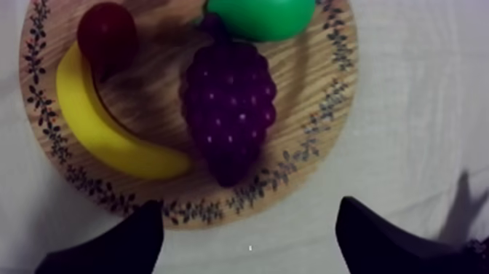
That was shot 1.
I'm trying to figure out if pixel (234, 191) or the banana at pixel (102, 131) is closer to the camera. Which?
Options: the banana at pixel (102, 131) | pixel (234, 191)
the banana at pixel (102, 131)
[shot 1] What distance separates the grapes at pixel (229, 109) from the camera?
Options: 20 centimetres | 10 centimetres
20 centimetres
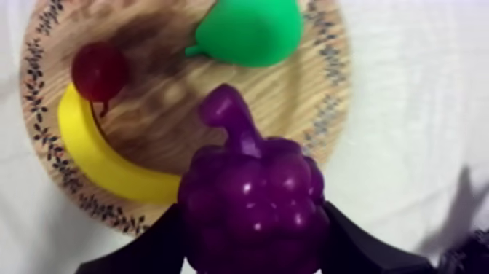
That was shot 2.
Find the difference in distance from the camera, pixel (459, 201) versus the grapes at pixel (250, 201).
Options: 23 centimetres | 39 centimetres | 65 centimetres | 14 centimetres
23 centimetres
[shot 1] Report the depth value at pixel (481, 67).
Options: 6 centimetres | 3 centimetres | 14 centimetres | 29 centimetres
29 centimetres
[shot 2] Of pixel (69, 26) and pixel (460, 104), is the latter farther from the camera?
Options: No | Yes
Yes
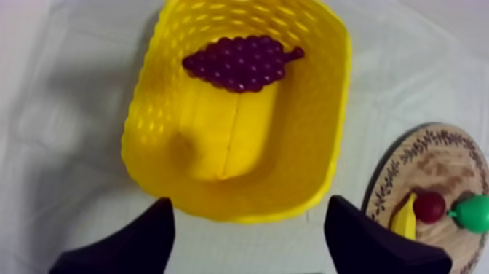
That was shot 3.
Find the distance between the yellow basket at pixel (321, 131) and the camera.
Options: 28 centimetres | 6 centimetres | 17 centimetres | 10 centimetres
28 centimetres
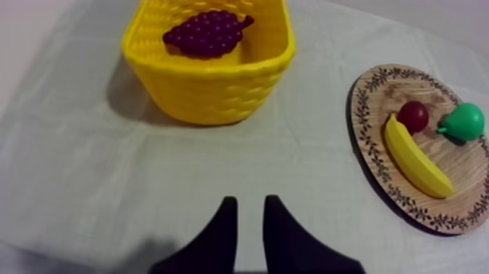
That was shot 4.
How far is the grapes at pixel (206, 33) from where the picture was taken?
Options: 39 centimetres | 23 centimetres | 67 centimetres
39 centimetres
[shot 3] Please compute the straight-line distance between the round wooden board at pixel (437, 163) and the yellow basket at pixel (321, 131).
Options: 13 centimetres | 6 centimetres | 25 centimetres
25 centimetres
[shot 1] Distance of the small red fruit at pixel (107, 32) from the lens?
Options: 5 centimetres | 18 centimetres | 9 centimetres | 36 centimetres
18 centimetres
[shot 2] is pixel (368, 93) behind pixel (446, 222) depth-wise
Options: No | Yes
No
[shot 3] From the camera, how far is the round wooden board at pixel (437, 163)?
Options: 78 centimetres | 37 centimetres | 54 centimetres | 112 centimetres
37 centimetres
